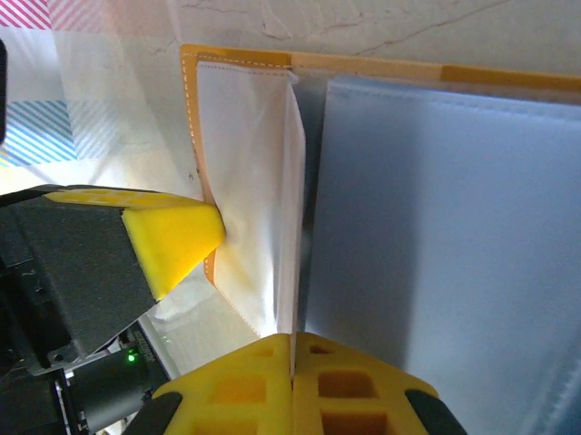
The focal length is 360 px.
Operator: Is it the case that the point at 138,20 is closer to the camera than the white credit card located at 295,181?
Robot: No
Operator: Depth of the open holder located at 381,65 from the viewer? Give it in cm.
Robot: Close to 7.5 cm.
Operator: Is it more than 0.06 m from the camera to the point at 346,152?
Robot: Yes
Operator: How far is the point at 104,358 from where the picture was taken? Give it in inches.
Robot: I'd say 13.2 in.
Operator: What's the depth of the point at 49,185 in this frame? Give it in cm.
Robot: The point at 49,185 sits about 15.3 cm away.
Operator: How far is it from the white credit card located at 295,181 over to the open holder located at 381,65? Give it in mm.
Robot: 36 mm or so.
